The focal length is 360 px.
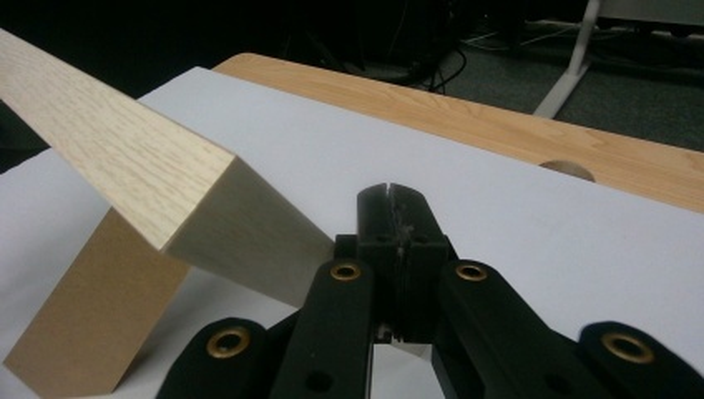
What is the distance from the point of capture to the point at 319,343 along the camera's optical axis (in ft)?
0.17

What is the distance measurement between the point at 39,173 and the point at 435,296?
519mm

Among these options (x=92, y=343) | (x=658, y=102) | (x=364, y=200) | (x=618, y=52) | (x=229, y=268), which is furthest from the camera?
(x=618, y=52)

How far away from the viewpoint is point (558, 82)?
56.21 inches

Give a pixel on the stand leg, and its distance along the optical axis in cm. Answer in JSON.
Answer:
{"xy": [92, 316], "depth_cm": 18.6}

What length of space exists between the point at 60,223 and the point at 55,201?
0.04 meters

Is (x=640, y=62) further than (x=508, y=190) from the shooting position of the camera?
Yes

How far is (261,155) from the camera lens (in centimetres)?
38.3

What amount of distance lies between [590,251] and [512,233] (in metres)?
0.05

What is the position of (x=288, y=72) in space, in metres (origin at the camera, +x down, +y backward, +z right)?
(-0.194, -0.552, -0.097)

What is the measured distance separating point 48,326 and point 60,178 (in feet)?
0.97

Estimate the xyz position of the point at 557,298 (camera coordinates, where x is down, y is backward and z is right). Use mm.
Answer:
(64, -230, 132)

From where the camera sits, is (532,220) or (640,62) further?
(640,62)

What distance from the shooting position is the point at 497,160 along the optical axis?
0.33m

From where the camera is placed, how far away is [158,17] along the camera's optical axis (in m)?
1.04

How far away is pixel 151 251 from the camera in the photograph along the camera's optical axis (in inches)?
6.77

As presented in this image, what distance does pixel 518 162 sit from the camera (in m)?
0.32

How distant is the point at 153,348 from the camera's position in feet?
0.81
